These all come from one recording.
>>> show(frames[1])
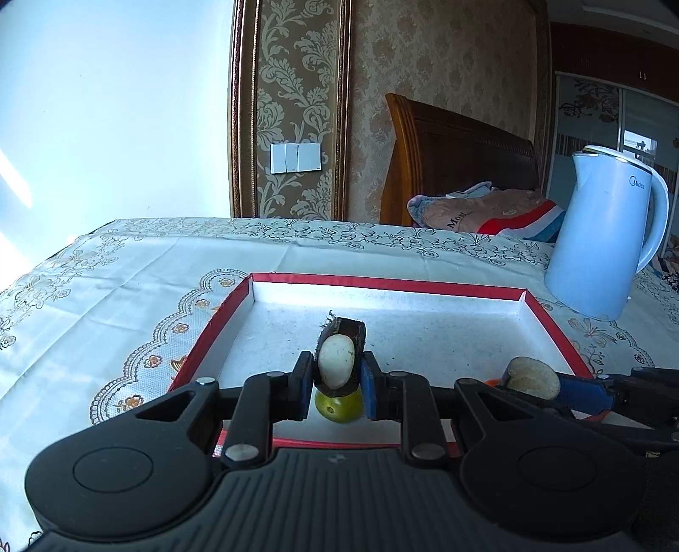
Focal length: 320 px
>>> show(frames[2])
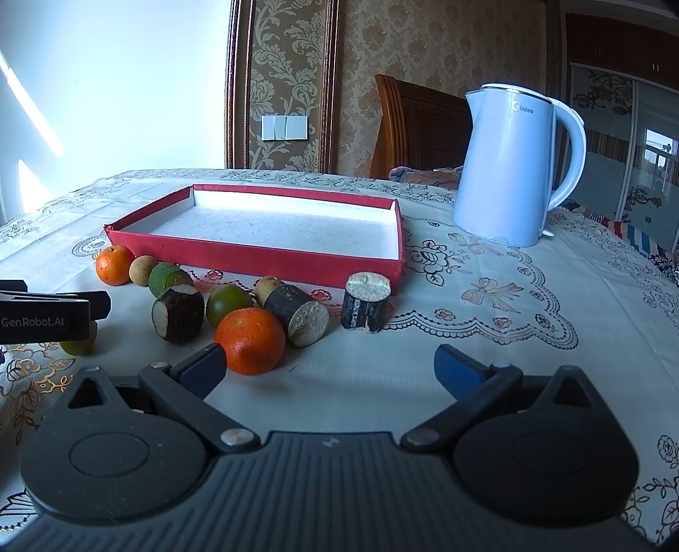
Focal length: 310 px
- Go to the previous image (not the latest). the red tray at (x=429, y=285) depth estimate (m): 0.33
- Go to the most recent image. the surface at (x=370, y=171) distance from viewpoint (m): 1.36
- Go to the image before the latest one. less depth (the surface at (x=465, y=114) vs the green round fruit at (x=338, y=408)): green round fruit at (x=338, y=408)
